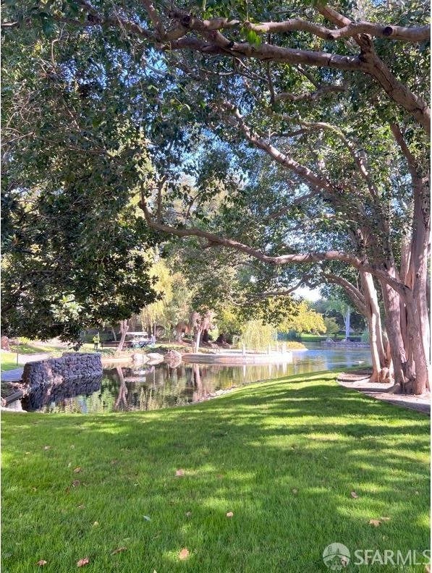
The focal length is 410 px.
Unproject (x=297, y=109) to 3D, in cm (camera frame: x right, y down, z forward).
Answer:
(117, -255, 588)

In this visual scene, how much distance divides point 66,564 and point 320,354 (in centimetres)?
3467

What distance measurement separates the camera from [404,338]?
9.36 m

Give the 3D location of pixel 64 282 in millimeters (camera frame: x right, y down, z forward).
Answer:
(-2109, -55, 5660)

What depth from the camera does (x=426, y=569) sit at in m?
2.33

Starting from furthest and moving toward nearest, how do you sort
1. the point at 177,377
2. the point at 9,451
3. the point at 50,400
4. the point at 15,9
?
the point at 177,377 → the point at 50,400 → the point at 9,451 → the point at 15,9

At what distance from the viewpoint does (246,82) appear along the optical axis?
6.53 metres

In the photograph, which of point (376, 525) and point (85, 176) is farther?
point (85, 176)

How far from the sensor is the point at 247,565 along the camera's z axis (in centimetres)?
243

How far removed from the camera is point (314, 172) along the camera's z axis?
8.43 metres

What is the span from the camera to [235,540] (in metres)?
2.73

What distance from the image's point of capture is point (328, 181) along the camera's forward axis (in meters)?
7.70

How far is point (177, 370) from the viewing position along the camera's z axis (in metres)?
22.8

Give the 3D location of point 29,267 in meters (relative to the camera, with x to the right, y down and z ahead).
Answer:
(-2.67, -0.27, 5.84)

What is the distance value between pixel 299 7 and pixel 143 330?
3107cm

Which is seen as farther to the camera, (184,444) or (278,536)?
(184,444)

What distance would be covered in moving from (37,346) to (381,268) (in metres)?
24.8

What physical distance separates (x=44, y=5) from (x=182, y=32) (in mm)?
1190

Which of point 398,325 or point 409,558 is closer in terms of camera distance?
point 409,558

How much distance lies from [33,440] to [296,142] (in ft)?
23.8

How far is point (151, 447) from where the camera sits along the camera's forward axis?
5320 millimetres

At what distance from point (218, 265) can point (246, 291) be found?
1.98 meters

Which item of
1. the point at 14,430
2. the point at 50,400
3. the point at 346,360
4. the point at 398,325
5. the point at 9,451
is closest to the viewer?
the point at 9,451
